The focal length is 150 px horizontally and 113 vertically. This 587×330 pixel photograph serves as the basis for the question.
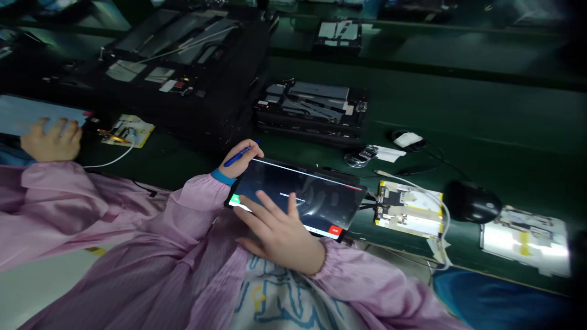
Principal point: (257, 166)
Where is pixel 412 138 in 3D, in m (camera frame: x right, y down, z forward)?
(0.370, -0.090, 0.354)

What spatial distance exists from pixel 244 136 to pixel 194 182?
6.92 inches

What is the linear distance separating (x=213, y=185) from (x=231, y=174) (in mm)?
43

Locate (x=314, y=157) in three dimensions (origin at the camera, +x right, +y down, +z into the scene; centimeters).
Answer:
(14.1, -3.1, 37.0)

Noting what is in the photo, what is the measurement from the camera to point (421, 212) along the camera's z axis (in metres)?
0.316

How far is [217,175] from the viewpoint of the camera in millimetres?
296

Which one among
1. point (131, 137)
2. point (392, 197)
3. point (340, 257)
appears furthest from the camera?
point (131, 137)

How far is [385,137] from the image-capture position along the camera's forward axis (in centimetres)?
38.9

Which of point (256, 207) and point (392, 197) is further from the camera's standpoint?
point (392, 197)

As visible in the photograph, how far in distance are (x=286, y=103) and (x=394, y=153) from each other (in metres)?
0.291

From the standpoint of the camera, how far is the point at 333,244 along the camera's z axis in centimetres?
22.3

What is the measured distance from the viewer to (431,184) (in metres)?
0.336

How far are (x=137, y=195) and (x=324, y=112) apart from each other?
27.70 inches

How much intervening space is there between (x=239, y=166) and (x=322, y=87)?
326mm

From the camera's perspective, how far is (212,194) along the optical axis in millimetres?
280

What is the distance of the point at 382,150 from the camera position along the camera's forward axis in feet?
1.147

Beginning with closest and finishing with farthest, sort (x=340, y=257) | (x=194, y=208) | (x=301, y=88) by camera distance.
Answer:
1. (x=340, y=257)
2. (x=194, y=208)
3. (x=301, y=88)

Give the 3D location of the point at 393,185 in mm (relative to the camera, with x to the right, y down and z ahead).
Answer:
(307, 54, 335)

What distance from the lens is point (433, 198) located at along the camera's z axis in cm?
32.0

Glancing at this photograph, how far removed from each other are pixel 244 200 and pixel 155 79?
0.763 ft

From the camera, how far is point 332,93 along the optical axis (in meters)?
0.352

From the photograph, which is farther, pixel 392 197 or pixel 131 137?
pixel 131 137

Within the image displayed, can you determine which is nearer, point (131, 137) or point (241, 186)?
point (241, 186)
